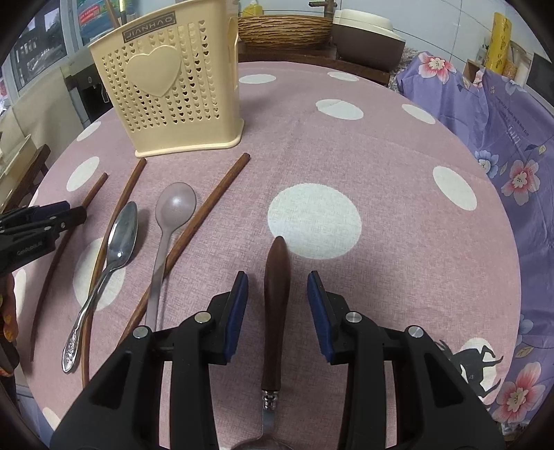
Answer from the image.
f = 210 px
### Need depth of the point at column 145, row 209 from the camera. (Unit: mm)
The camera is 162 millimeters from the point at column 145, row 209.

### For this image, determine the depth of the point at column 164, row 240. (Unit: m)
The point at column 164, row 240 sits about 0.137 meters away.

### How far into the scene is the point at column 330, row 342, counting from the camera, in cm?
About 6.9 centimeters.

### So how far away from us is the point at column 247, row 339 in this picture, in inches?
Approximately 4.3 inches.

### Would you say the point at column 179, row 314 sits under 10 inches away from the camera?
Yep.

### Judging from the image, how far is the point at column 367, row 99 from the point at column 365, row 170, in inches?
Approximately 8.1 inches.

